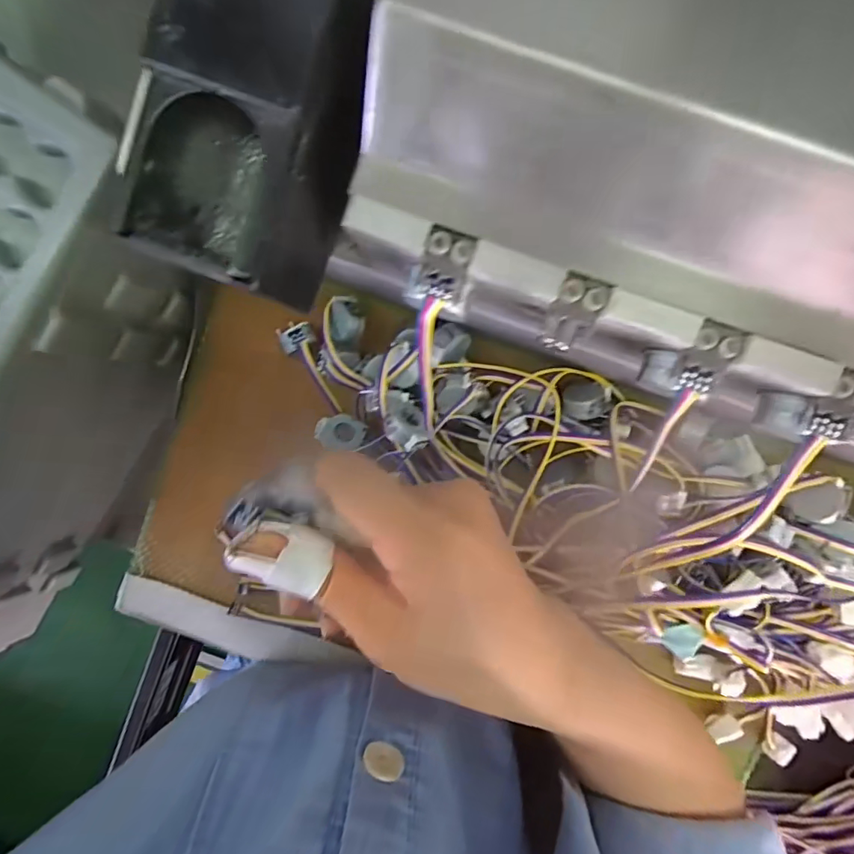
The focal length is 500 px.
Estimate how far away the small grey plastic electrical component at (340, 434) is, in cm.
32.1
